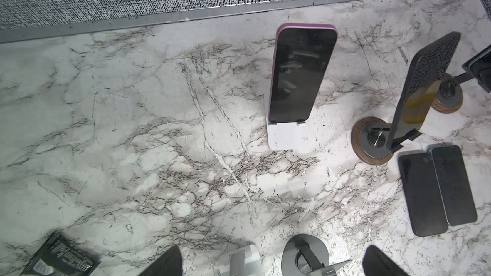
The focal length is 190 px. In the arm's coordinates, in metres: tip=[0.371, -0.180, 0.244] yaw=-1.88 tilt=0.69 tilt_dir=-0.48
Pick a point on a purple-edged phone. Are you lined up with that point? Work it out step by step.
Purple-edged phone: pixel (303, 42)
Spot straight below the gripper: (251, 213)
Gap right in the picture ~ 0.049 m
Gap up in the picture ~ 0.187 m
Picture right, in the arm's axes = (cos(yaw), sin(yaw)) = (cos(-1.88), sin(-1.88)) = (-0.304, -0.953)
Picture up, in the arm's axes = (-sin(yaw), cos(yaw)) = (0.953, -0.304)
Move = gap right * picture right + gap up * picture up = 0.049 * (-0.304, -0.953) + 0.187 * (0.953, -0.304) = (0.163, -0.104) m
Target = tip + move = (0.371, -0.180) + (0.163, -0.104) = (0.534, -0.284) m
Length of the move = sqrt(0.163**2 + (-0.104)**2) = 0.193 m
Lined up (within 0.02 m)? 0.193 >= 0.02, so no
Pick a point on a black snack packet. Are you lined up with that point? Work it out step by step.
Black snack packet: pixel (59, 262)
Spot straight below the gripper: (251, 213)
Gap right in the picture ~ -0.268 m
Gap up in the picture ~ -0.054 m
Picture right, in the arm's axes = (cos(yaw), sin(yaw)) = (cos(-1.88), sin(-1.88)) = (-0.304, -0.953)
Picture up, in the arm's axes = (-sin(yaw), cos(yaw)) = (0.953, -0.304)
Move = gap right * picture right + gap up * picture up = -0.268 * (-0.304, -0.953) + (-0.054) * (0.953, -0.304) = (0.030, 0.272) m
Target = tip + move = (0.371, -0.180) + (0.030, 0.272) = (0.401, 0.092) m
Length of the move = sqrt(0.030**2 + 0.272**2) = 0.274 m
Lined up (within 0.02 m)? 0.274 >= 0.02, so no
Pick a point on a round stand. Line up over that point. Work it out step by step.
Round stand: pixel (368, 142)
Spot straight below the gripper: (251, 213)
Gap right in the picture ~ 0.224 m
Gap up in the picture ~ 0.122 m
Picture right, in the arm's axes = (cos(yaw), sin(yaw)) = (cos(-1.88), sin(-1.88)) = (-0.304, -0.953)
Picture up, in the arm's axes = (-sin(yaw), cos(yaw)) = (0.953, -0.304)
Move = gap right * picture right + gap up * picture up = 0.224 * (-0.304, -0.953) + 0.122 * (0.953, -0.304) = (0.048, -0.251) m
Target = tip + move = (0.371, -0.180) + (0.048, -0.251) = (0.419, -0.431) m
Length of the move = sqrt(0.048**2 + (-0.251)**2) = 0.256 m
Lined up before the move (within 0.02 m)? 0.256 >= 0.02, so no
